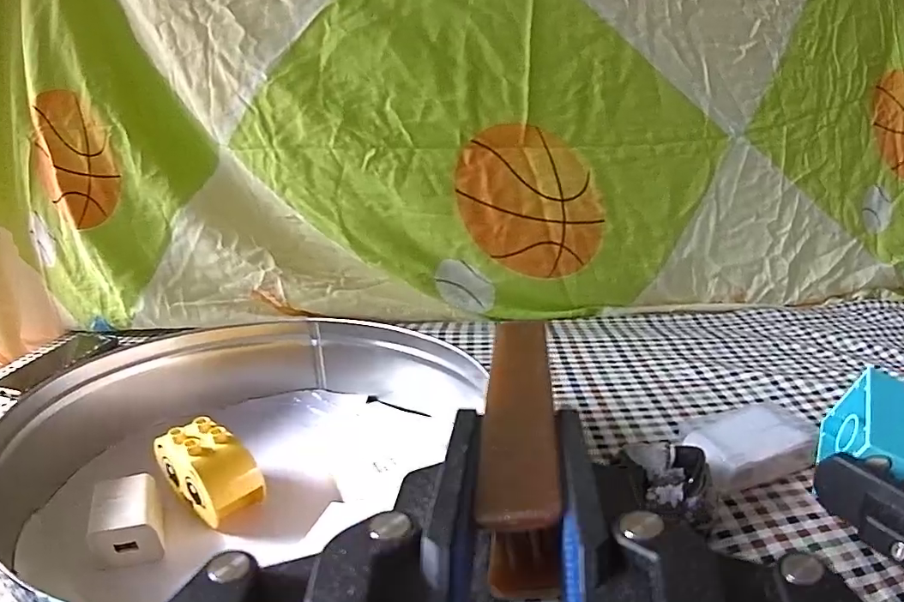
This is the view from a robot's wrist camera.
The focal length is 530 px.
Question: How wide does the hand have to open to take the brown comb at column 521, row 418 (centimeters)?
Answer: 1.6 cm

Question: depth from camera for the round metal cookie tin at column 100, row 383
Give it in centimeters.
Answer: 24.9 cm

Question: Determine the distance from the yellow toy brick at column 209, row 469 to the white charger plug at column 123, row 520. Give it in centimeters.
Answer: 5.1 cm

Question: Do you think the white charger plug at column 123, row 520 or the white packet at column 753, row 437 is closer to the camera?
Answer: the white charger plug

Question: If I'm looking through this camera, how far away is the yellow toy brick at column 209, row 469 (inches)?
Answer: 7.8 in

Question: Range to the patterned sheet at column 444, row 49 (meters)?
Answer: 0.466 m

